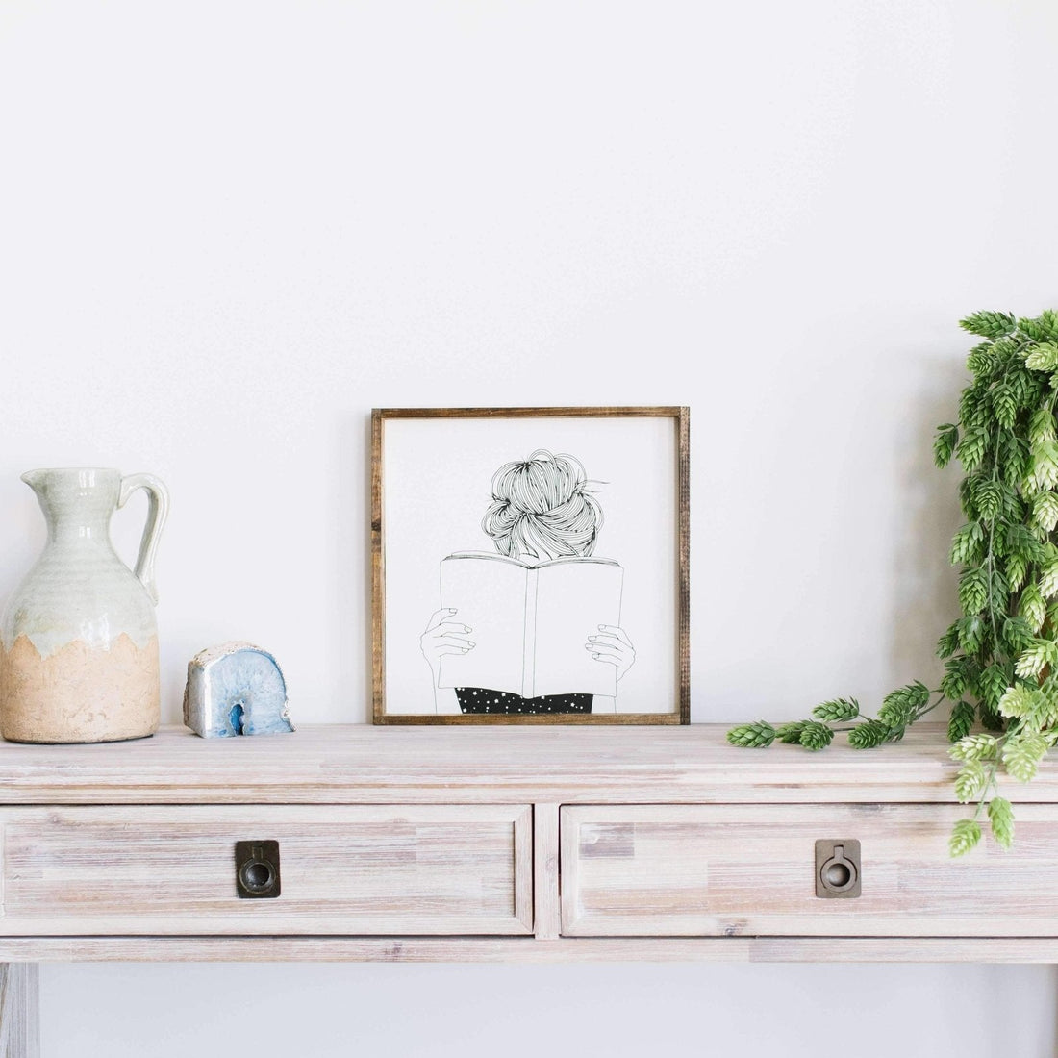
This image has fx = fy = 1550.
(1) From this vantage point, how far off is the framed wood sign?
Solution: About 1.62m.
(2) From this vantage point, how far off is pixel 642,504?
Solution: About 1.62m.
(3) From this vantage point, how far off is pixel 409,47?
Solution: About 1.63m.
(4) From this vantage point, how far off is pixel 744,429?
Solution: About 1.63m.
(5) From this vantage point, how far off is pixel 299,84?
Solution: About 1.63m.
